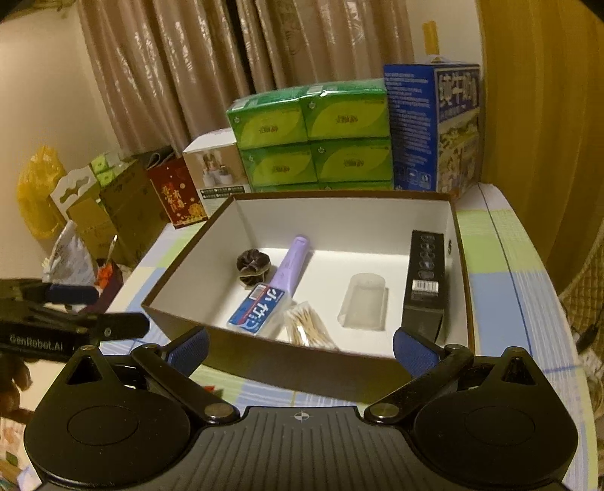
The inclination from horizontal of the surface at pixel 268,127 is 87 deg.
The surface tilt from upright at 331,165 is 1 deg.
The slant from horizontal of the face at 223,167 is 90 deg.
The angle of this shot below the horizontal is 39 deg.
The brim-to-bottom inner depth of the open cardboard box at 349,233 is 11.4 cm.
